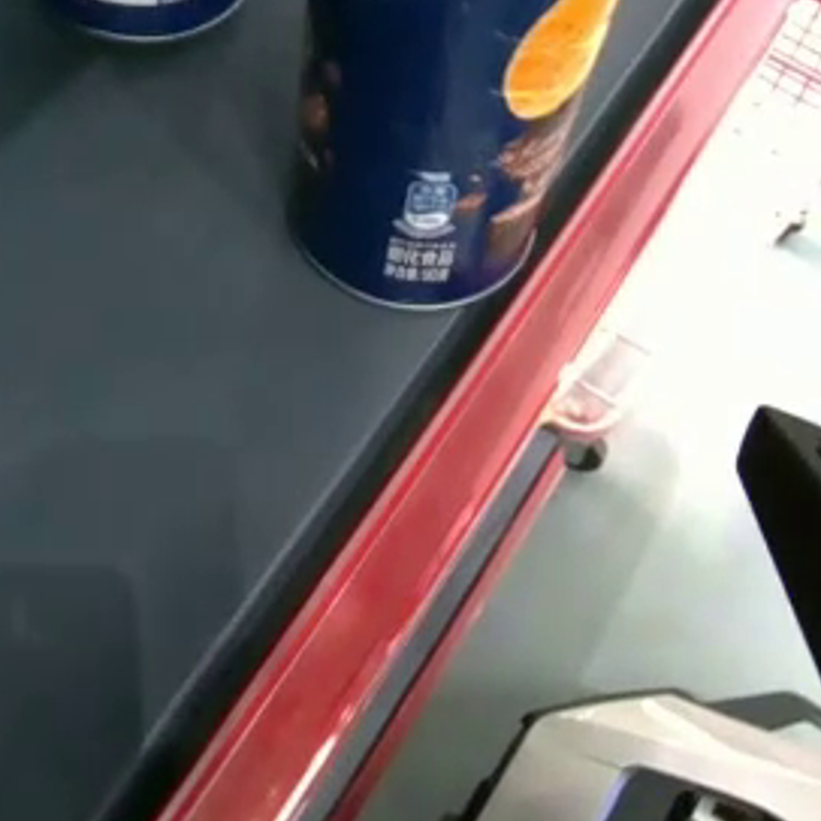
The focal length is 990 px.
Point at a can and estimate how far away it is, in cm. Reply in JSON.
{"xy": [457, 7], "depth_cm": 18.5}
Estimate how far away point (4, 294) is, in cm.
25.5
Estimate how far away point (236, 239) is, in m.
0.264
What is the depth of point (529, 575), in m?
1.215
